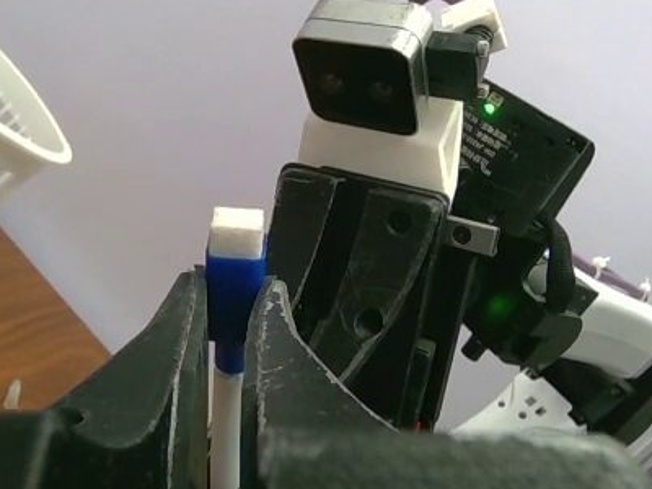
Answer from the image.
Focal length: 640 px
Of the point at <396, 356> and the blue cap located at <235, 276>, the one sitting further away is the point at <396, 356>.
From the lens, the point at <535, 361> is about 13.3 in away.
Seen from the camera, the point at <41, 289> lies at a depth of 28.0 in.
